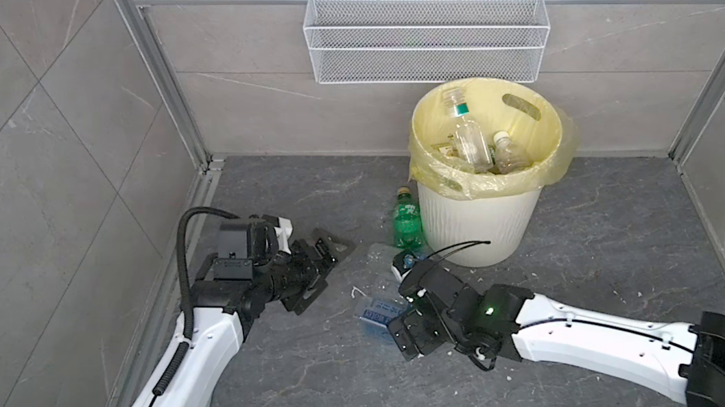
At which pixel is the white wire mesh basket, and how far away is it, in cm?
(336, 40), 90.8 cm
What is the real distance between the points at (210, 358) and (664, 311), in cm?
82.9
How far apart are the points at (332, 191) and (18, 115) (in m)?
0.595
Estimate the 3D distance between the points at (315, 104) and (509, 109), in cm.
45.1
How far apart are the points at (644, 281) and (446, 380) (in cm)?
45.8
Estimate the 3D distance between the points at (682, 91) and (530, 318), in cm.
83.7
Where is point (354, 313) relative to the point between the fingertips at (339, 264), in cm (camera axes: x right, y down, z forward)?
1.3, 10.2, 8.6
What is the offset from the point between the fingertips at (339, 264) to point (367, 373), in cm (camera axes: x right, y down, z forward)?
4.0, 20.4, 6.3
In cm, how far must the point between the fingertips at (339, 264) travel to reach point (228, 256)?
22.3
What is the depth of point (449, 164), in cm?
79.9
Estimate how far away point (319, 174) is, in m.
1.198
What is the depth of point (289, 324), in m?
0.949
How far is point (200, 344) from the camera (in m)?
0.521
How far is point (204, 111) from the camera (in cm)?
116.7
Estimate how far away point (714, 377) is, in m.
0.437
